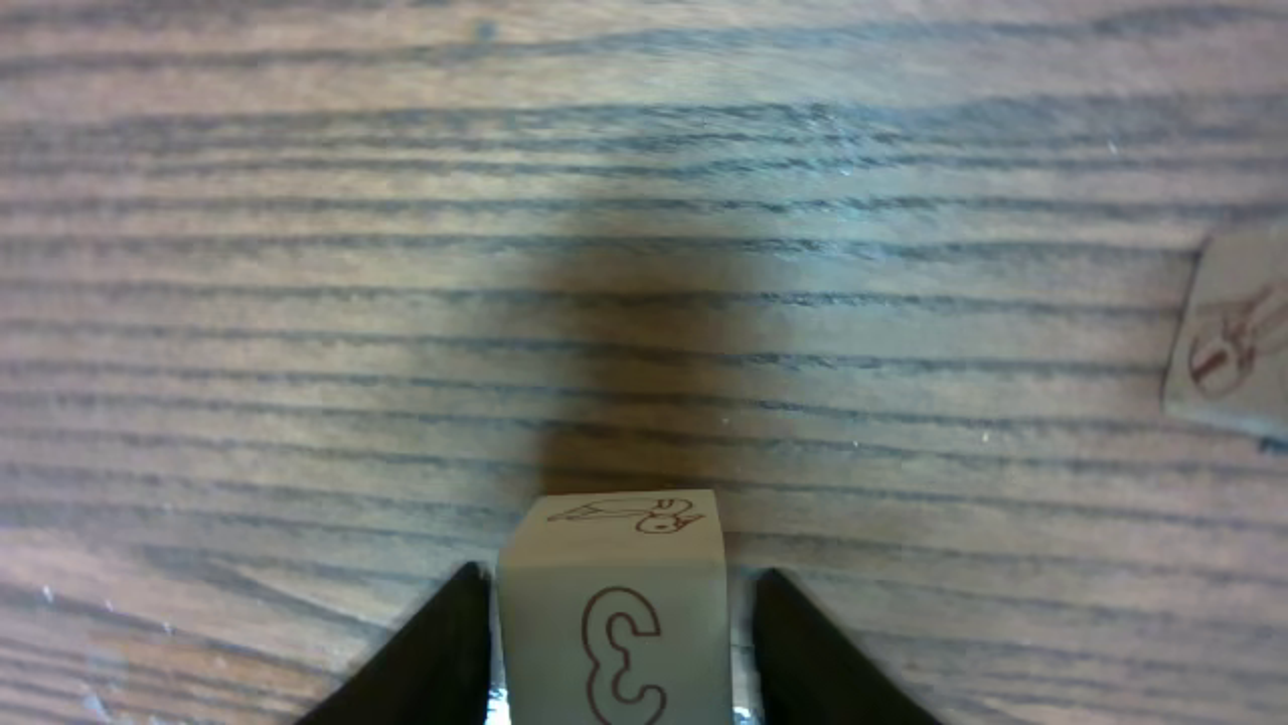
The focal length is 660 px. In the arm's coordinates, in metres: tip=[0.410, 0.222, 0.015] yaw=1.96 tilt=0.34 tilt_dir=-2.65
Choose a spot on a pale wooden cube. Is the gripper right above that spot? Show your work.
Pale wooden cube: pixel (612, 643)
Spot straight below the gripper: (636, 599)
Offset right in the image ≈ -0.003 m
Offset up in the image ≈ 0.001 m
Image right, in the arm's axes = (cos(yaw), sin(yaw)) = (cos(1.96), sin(1.96)) = (-0.379, 0.925)
Image up, in the arm's axes = (-sin(yaw), cos(yaw)) = (-0.925, -0.379)
Move = offset right × image right + offset up × image up = -0.003 × (-0.379, 0.925) + 0.001 × (-0.925, -0.379) = (0.000, -0.003) m
New position = tip + move = (0.410, 0.222) + (0.000, -0.003) = (0.410, 0.219) m
Distance to move = √(0.000² + (-0.003)²) = 0.003 m
Lined up (within 0.02 m)? 0.003 < 0.02, so yes
